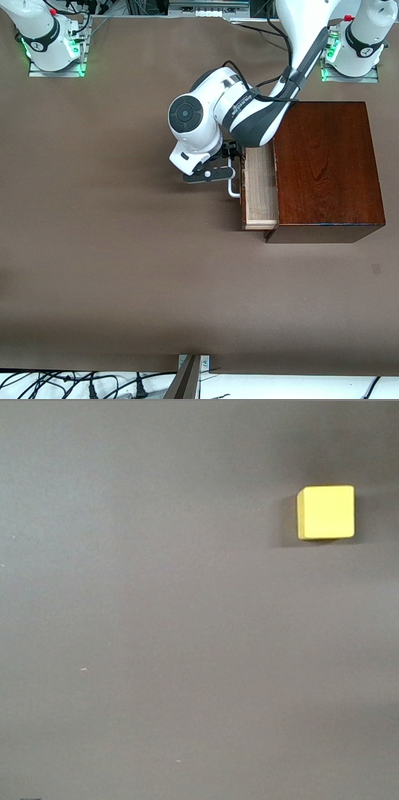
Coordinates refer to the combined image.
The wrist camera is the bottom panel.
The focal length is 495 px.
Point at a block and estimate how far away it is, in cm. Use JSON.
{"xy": [325, 512], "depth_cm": 48.4}
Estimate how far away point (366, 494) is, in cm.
53.1
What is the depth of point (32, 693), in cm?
56.6
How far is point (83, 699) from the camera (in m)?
0.57
